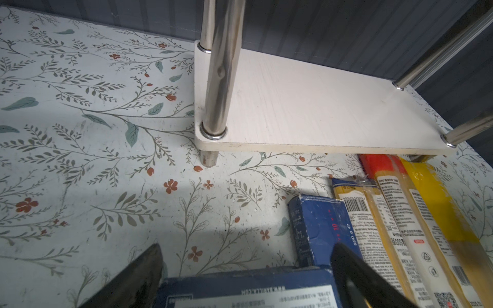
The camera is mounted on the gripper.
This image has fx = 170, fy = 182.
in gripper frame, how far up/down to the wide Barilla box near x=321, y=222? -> 7.1 centimetres down
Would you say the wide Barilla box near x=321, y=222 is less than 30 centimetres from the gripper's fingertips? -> yes
